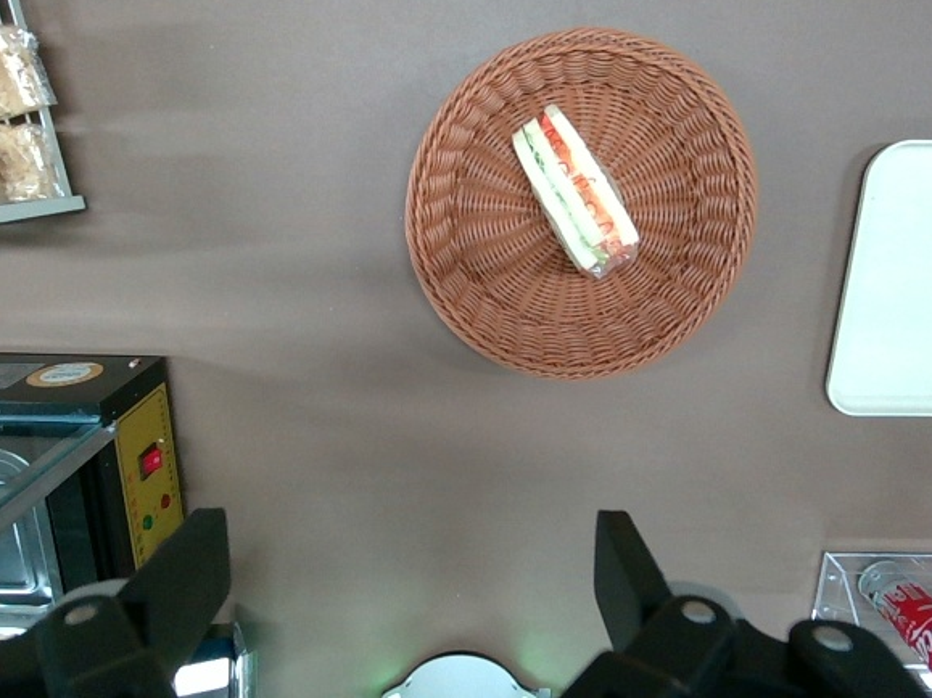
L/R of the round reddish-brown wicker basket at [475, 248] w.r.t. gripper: Right.
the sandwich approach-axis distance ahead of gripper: 0.335 m.
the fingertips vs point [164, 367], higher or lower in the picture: Lower.
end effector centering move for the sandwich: Right: 0.101 m; up: 0.093 m.
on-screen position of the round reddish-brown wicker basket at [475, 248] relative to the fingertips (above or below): Above.
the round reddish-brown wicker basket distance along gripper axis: 0.428 m.
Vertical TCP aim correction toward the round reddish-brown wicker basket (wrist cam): Up.
